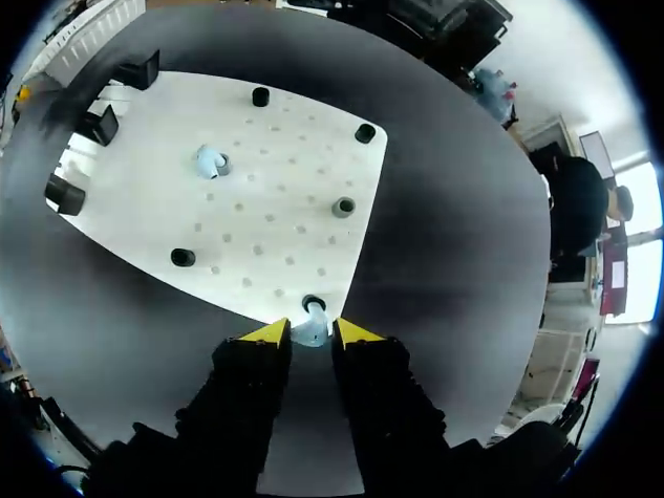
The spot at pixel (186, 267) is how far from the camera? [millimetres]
111
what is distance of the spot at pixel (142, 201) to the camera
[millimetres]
104
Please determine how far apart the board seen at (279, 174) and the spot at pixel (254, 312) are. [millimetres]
86
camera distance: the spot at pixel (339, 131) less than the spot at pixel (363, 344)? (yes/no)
no
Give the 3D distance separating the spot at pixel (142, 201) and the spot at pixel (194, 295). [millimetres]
73
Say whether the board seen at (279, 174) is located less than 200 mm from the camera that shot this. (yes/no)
yes
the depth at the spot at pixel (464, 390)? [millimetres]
170
